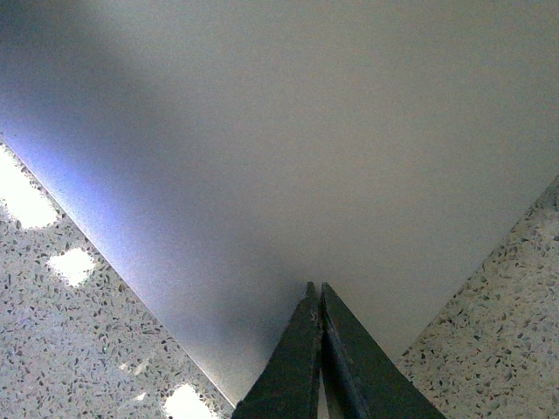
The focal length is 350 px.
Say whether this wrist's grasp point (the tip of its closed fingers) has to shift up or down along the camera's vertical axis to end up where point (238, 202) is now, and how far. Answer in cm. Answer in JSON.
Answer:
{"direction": "up", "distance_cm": 2.6}

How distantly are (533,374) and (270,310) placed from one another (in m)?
0.114

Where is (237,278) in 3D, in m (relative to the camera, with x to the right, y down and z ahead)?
(-0.014, 0.022, 0.117)

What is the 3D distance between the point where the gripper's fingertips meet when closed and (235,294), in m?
0.030

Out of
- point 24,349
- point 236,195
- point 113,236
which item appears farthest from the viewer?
point 24,349

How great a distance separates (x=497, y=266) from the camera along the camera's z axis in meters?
0.144

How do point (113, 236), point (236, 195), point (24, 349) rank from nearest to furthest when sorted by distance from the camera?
point (236, 195), point (113, 236), point (24, 349)

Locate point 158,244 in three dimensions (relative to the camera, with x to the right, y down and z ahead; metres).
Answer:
(-0.045, 0.012, 0.130)

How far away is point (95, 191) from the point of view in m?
0.140

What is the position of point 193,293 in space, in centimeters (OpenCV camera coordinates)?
(-3.1, 2.9, 12.7)

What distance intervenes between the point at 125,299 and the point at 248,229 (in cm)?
8.1

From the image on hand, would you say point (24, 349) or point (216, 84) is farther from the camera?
point (24, 349)

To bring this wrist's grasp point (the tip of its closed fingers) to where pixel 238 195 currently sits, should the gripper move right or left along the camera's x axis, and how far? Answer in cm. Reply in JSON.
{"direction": "left", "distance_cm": 2.1}

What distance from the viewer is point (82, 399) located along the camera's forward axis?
6.13 inches

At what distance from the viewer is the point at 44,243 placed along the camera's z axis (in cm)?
16.5

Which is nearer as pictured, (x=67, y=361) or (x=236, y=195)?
(x=236, y=195)

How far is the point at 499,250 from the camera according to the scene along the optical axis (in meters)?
0.144

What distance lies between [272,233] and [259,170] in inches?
0.85

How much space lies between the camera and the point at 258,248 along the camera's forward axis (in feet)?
0.371

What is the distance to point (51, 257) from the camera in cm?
16.4

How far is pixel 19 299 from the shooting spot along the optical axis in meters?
0.163

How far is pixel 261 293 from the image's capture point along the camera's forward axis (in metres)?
0.114

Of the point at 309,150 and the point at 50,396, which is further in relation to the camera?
the point at 50,396

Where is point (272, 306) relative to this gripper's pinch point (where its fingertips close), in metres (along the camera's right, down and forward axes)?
(-0.010, 0.008, 0.013)

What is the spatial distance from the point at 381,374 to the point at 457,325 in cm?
9.6

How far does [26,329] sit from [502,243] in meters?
0.217

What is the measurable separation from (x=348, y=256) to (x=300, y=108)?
5.3 cm
